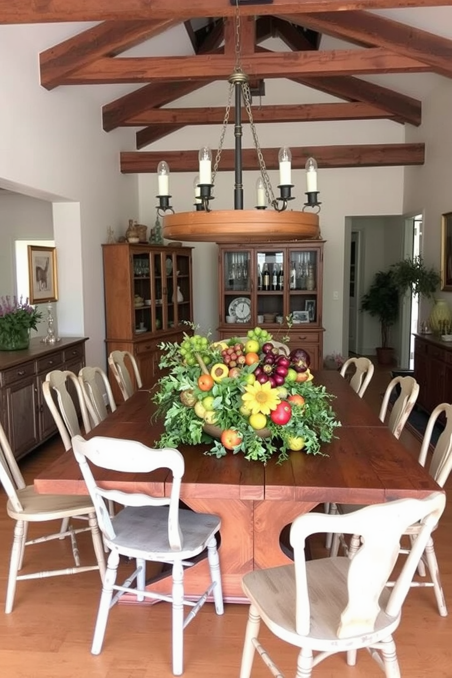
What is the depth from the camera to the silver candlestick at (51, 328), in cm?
483.6
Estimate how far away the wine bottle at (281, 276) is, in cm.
653.9
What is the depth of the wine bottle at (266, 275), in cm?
655.9
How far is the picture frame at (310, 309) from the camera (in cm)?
656.2
